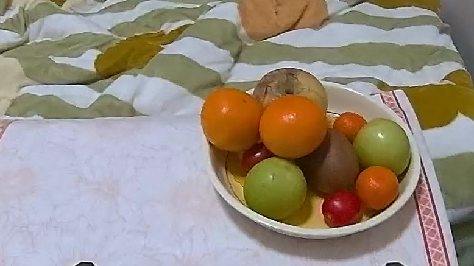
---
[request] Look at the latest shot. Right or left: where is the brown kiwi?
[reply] Right
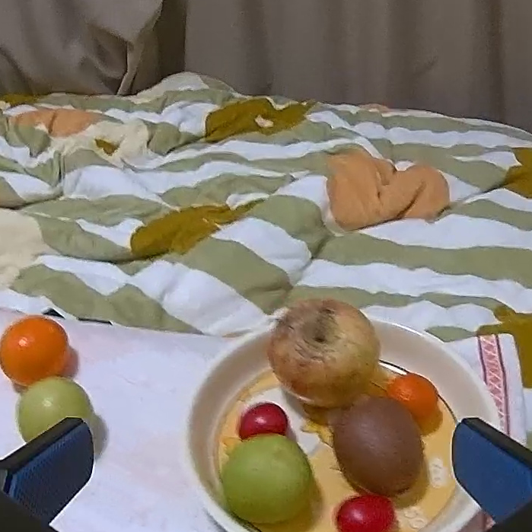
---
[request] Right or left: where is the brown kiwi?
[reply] Right
